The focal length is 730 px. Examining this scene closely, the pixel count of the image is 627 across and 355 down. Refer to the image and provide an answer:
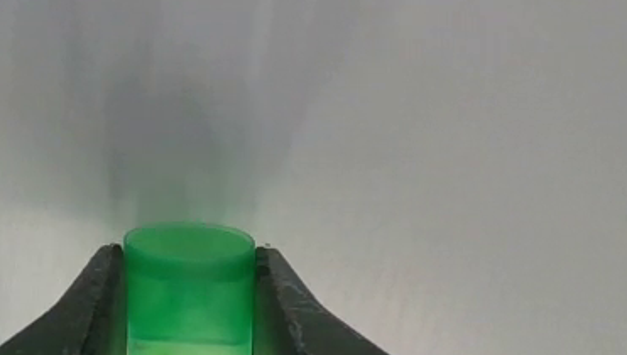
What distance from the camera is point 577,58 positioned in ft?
0.540

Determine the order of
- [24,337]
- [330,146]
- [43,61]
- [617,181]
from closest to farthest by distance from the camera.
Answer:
[24,337] < [43,61] < [330,146] < [617,181]

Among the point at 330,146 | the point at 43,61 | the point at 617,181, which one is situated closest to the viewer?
the point at 43,61

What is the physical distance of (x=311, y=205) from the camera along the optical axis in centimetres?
16.4

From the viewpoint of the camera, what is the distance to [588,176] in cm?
17.8

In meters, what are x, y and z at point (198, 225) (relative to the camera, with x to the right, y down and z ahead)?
(-0.024, 0.010, 0.149)

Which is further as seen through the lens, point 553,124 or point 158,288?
point 553,124

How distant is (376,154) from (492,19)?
1.43 inches

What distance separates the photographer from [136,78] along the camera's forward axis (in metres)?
0.143

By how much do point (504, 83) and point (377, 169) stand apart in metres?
0.032

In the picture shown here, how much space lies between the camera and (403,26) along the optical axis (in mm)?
152

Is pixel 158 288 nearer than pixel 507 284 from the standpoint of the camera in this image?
Yes

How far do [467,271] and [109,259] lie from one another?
0.089 meters

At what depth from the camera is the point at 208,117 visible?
0.150m

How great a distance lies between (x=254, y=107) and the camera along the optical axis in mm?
151

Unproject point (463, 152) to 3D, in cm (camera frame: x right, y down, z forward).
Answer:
(3.2, -0.5, 16.7)

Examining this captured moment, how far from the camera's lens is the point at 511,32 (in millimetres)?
158

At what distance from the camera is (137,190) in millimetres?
152

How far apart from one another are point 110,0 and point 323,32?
0.141ft

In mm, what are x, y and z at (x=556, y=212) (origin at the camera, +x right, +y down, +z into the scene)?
(55, 8, 180)

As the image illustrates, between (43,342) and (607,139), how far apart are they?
134 mm

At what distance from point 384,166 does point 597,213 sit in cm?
5.5
